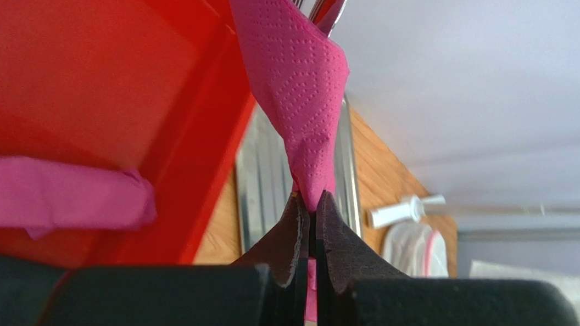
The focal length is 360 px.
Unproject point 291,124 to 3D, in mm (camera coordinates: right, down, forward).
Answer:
(1, -12, 113)

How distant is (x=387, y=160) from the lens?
28.88 inches

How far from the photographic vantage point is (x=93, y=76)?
1.043 feet

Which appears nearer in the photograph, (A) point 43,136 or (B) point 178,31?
(A) point 43,136

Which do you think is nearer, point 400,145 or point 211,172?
point 211,172

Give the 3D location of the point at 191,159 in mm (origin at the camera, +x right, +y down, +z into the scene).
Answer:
(-91, -3, 342)

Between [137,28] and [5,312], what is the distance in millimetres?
256

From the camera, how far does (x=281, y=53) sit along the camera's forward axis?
10.6cm

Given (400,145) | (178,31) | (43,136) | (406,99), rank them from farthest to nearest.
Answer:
(400,145), (406,99), (178,31), (43,136)

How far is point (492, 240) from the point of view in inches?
39.76

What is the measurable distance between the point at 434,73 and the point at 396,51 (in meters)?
0.076

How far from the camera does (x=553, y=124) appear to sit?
1.920 feet

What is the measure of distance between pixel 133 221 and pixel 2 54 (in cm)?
15.4

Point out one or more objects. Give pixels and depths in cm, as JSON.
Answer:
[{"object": "napkin roll", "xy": [297, 78], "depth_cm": 10.8}]

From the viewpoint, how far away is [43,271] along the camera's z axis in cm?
25.1

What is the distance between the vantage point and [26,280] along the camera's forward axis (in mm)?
240

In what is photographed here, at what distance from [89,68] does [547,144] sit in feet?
2.401

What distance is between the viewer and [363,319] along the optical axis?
0.031m
